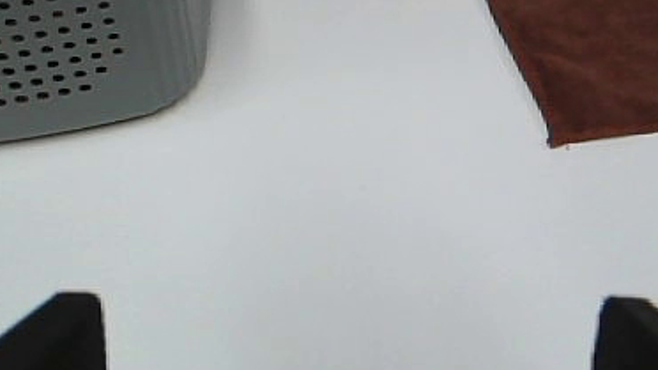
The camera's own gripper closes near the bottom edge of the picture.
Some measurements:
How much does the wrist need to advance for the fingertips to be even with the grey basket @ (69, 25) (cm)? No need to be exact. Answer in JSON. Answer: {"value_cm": 30}
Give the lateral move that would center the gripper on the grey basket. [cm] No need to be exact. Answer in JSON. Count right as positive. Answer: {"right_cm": -13}
